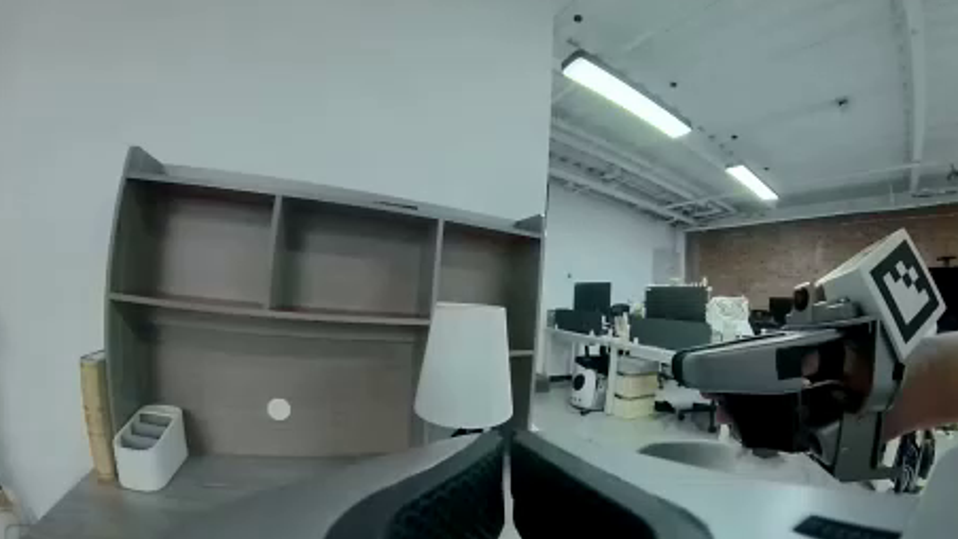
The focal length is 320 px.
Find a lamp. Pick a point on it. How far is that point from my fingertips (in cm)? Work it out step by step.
Where the fingertips would meet: at (522, 428), depth ≈ 11.0 cm
Lamp: at (465, 368), depth ≈ 45.4 cm
Forward = object depth - fingertip depth = 45.4 - 11.0 = 34.4 cm
Right of the fingertips ≈ -5.9 cm
Down from the fingertips ≈ 7.3 cm
Total distance = √(forward² + right² + down²) = √(34.4² + (-5.9)² + 7.3²) = 35.7 cm
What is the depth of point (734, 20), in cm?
166.0
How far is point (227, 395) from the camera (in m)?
0.53
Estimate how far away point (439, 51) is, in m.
0.79
